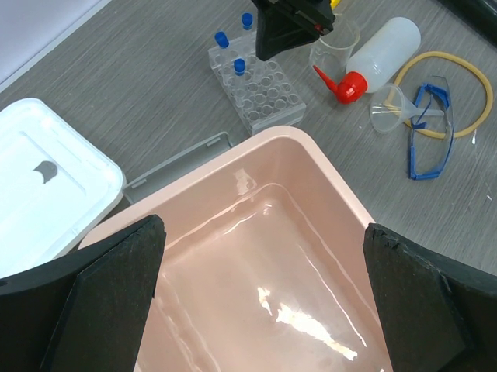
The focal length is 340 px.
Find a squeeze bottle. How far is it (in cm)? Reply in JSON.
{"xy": [387, 50], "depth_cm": 44.3}
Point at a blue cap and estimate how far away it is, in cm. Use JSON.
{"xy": [220, 38], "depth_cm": 37.6}
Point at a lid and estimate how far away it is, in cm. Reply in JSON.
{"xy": [31, 182], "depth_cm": 38.3}
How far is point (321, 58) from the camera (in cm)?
48.8
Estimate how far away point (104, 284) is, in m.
0.095
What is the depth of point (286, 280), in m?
0.390
